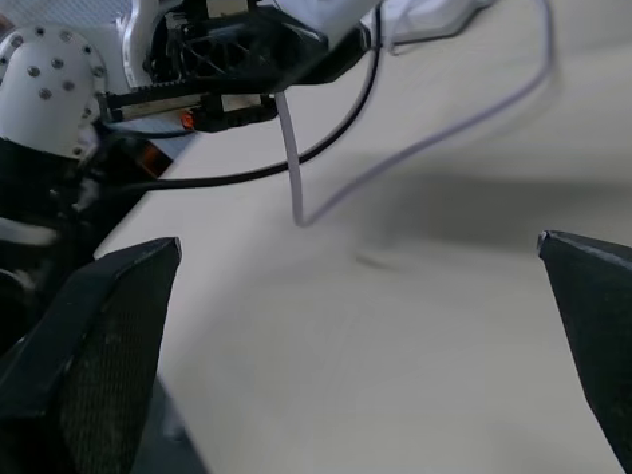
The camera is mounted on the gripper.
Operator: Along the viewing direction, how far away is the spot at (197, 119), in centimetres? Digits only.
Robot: 20.9
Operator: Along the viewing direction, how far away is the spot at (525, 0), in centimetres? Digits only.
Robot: 36.8
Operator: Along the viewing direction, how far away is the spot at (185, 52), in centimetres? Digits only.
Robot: 19.7
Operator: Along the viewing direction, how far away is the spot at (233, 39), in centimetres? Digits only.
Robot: 18.2
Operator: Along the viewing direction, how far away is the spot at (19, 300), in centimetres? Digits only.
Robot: 28.5
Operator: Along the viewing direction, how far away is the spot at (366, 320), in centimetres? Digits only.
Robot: 26.4
